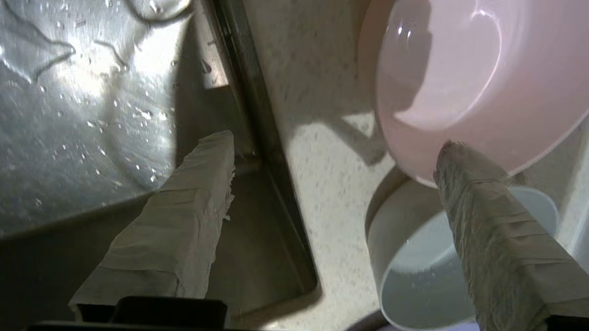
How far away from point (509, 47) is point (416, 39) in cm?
5.5

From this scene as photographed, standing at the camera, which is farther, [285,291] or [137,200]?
[137,200]

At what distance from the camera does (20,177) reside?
367 millimetres

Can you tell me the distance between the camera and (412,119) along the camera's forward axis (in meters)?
0.19

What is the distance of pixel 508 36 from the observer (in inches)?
6.84

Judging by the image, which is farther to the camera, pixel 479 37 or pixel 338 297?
pixel 338 297

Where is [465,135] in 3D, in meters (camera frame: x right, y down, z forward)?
(0.100, -0.018, 0.186)

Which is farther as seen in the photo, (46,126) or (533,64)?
(46,126)

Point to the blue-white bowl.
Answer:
(415,268)

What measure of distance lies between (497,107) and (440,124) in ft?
0.11

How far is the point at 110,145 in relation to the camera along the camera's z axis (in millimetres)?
368

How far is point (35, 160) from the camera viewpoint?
362 millimetres

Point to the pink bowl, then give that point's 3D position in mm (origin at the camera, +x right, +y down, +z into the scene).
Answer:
(466, 71), at (96, -53, 180)

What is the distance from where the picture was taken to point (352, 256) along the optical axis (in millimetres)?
240

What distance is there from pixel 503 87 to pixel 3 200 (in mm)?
492

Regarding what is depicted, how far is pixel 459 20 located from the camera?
16.9 centimetres

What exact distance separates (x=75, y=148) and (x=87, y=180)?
39mm

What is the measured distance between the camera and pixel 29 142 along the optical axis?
1.162 feet

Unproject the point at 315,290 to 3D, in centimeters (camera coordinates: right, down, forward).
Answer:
(1.7, 9.8, 25.6)
